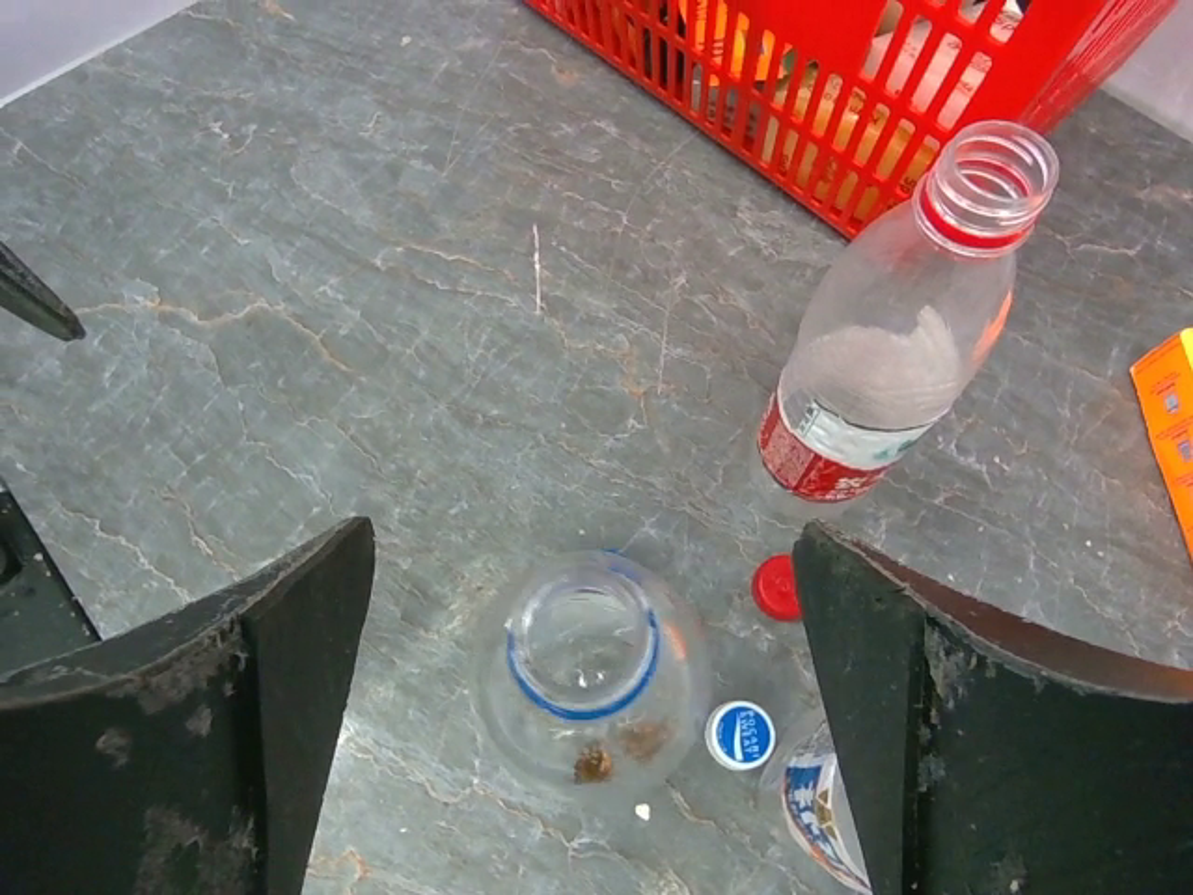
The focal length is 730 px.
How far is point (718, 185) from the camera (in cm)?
47.5
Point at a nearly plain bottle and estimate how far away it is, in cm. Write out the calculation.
Position in the image: (905, 317)
Opposite edges: (838, 260), (982, 360)
Apparent size = √((982 - 838)² + (360 - 260)²) = 175 px
Physical size ≈ 5.8 cm
Depth = focal length × physical size / apparent size = 730 × 5.8 / 175 = 24.2 cm
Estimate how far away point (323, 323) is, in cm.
43.9
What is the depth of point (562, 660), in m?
0.355
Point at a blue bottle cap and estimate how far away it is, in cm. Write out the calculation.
Position in the image: (739, 735)
Opposite edges: (705, 735), (774, 735)
Apparent size = 774 - 705 = 69 px
Physical size ≈ 3.1 cm
Depth = focal length × physical size / apparent size = 730 × 3.1 / 69 = 32.8 cm
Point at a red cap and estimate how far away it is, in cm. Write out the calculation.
Position in the image: (776, 597)
Opposite edges: (768, 558), (780, 620)
Apparent size = √((780 - 768)² + (620 - 558)²) = 63 px
Physical size ≈ 3.1 cm
Depth = focal length × physical size / apparent size = 730 × 3.1 / 63 = 35.9 cm
